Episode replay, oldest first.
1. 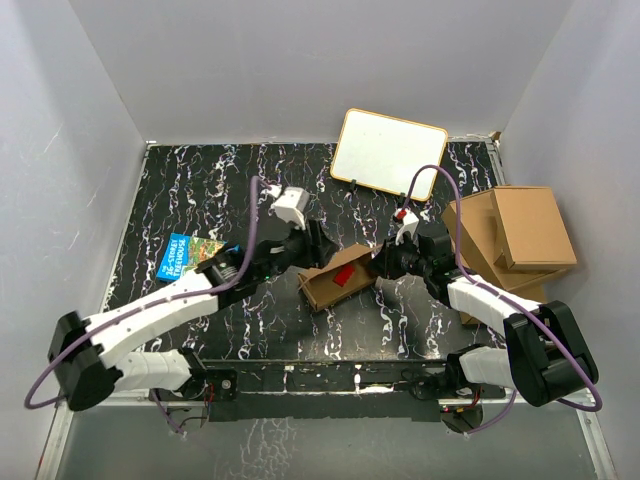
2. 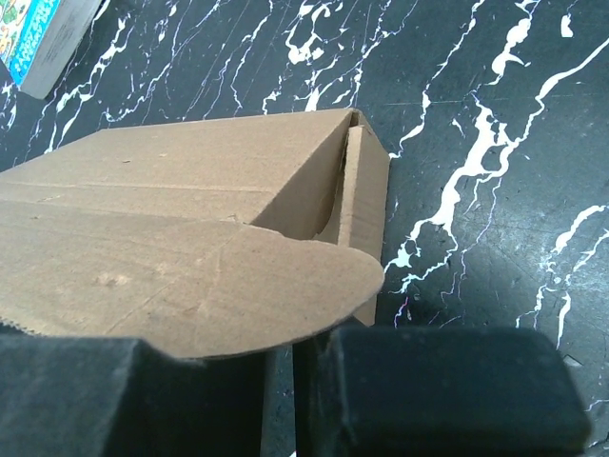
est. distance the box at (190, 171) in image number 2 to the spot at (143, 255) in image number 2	5.2 centimeters
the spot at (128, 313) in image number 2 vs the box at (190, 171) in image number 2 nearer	the spot at (128, 313) in image number 2
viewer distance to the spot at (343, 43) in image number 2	22.4 centimeters
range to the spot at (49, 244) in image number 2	10.4 centimeters
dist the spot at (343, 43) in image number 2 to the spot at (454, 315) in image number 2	16.8 centimeters
